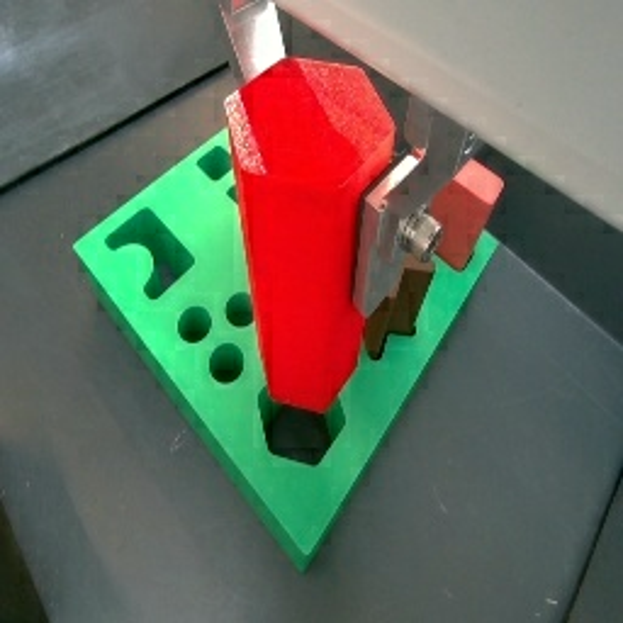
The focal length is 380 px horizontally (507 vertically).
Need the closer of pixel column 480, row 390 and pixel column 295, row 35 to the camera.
Pixel column 480, row 390
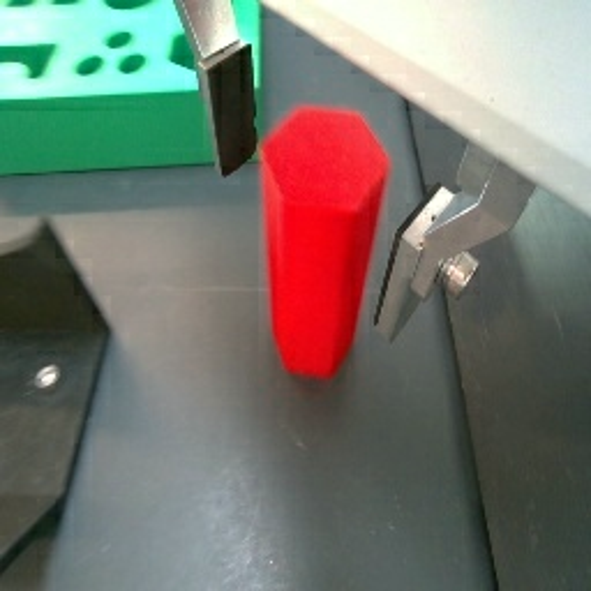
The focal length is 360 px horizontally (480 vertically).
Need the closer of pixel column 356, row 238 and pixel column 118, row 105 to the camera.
Pixel column 356, row 238
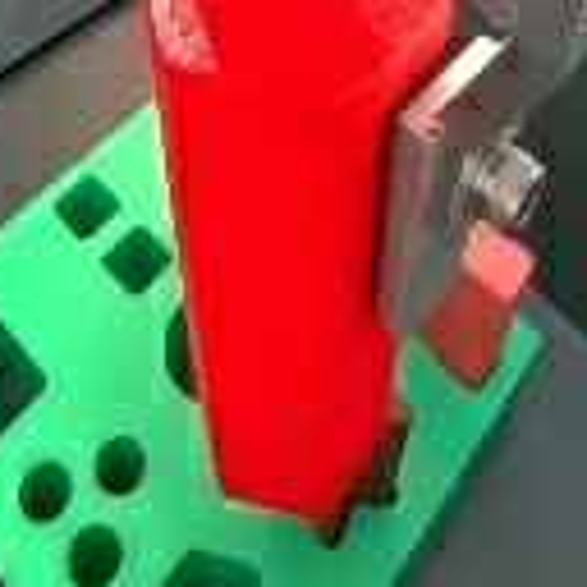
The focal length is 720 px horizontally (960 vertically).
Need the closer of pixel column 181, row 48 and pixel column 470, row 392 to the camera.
Pixel column 181, row 48
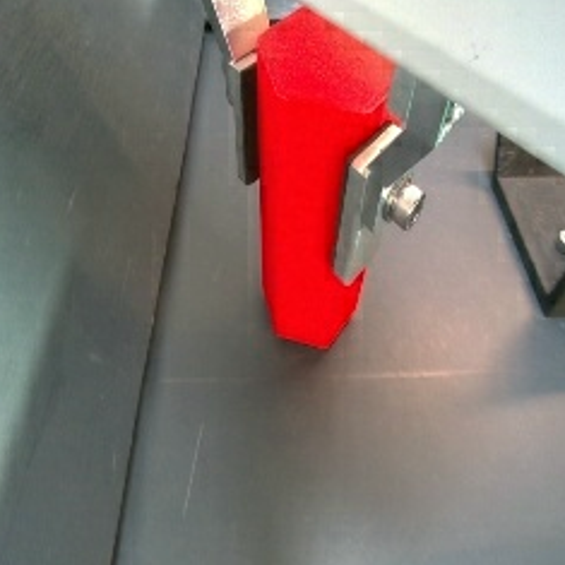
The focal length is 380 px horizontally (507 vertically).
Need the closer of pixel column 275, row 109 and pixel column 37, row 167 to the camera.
Pixel column 275, row 109
